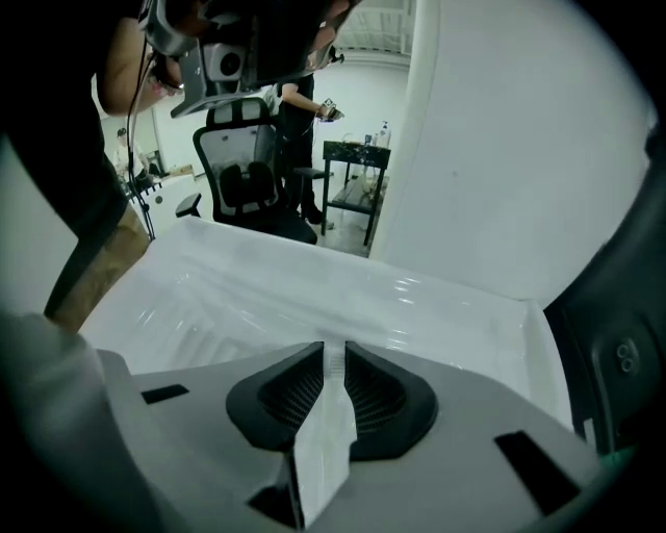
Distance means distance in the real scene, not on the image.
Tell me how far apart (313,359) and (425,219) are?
128mm

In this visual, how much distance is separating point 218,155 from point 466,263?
103.1cm

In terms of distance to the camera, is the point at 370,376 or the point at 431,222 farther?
the point at 431,222

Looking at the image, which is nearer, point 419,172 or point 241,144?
point 419,172

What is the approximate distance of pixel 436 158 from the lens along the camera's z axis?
8.2 cm

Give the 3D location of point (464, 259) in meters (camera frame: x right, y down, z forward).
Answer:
(0.113, -0.005, 0.113)

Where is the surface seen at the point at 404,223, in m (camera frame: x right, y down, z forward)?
(0.057, -0.035, 0.120)

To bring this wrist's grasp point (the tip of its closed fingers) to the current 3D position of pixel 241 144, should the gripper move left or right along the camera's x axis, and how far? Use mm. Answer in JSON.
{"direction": "left", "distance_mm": 481}

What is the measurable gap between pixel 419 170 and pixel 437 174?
0.013 m

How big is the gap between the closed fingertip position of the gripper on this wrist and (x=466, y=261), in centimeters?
13.5

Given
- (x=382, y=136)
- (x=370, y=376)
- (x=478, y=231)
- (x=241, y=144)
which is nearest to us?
(x=370, y=376)

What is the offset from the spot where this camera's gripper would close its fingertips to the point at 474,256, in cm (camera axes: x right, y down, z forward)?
(12.6, -6.1, 0.1)

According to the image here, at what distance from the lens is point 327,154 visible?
993mm

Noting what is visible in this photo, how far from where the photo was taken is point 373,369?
0.072 metres

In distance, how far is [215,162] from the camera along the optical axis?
2.001ft

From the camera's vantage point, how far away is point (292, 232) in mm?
755

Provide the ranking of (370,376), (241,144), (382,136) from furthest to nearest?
(382,136), (241,144), (370,376)

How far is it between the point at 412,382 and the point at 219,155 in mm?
1035

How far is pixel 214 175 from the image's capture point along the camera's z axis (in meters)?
0.636

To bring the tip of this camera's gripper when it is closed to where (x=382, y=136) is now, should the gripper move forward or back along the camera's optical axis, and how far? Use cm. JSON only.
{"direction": "forward", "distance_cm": 82.1}

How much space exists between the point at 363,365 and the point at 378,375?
0.51 inches

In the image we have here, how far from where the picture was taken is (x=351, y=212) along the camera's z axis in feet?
5.974

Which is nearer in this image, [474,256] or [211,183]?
[474,256]

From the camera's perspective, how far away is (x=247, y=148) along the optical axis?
0.667m

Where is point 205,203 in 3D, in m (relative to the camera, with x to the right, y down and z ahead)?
(-1.836, -0.891, 1.797)

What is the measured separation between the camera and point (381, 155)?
91.1 cm

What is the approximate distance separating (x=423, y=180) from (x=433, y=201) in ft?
0.056
